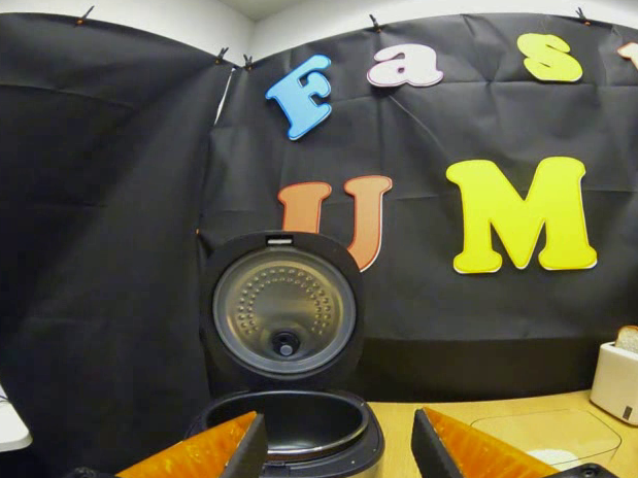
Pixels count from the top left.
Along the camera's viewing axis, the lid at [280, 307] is 420 millimetres out.
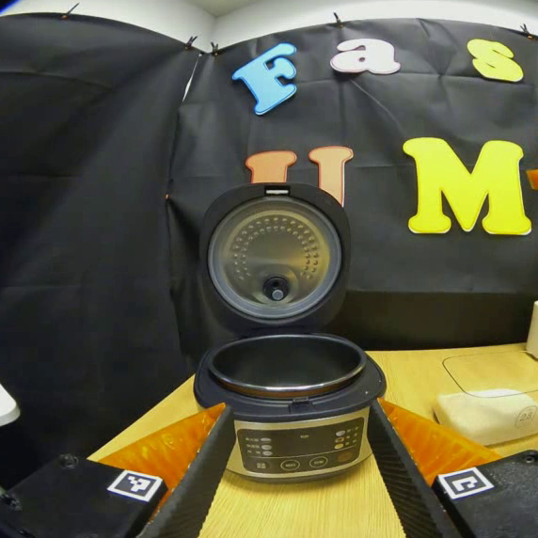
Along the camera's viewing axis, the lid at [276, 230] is 400 millimetres out.
